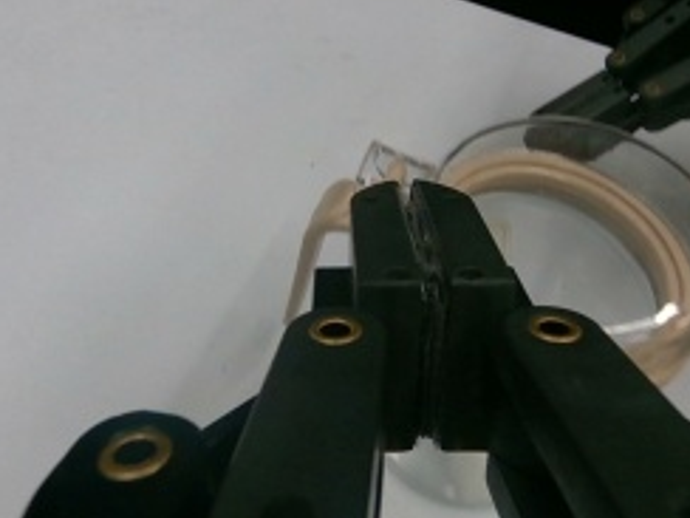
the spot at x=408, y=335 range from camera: 86 millimeters
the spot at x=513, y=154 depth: 186 millimeters
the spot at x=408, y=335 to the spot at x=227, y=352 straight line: 161 millimeters
